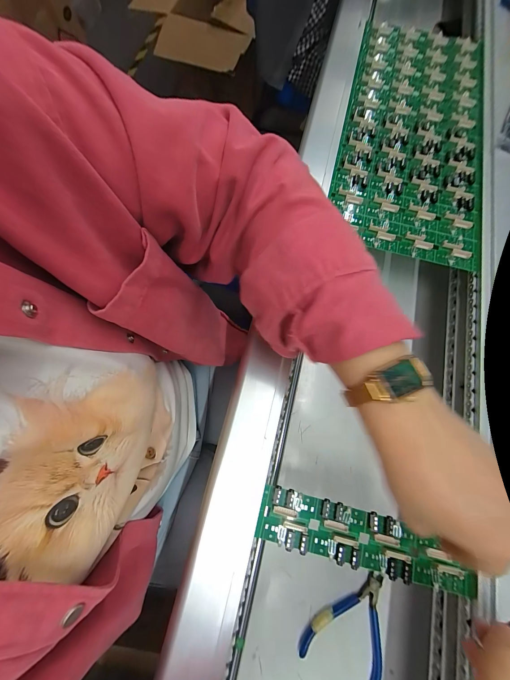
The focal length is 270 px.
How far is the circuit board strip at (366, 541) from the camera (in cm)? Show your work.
Endpoints: (258, 514), (476, 575)
Actual size ≈ 19.0 cm
Size in pixels = sqrt((476 - 258)^2 + (575 - 514)^2) = 226 px
Depth = focal length * actual size / size in pixels = 270 * 19.0 / 226 = 22.7 cm
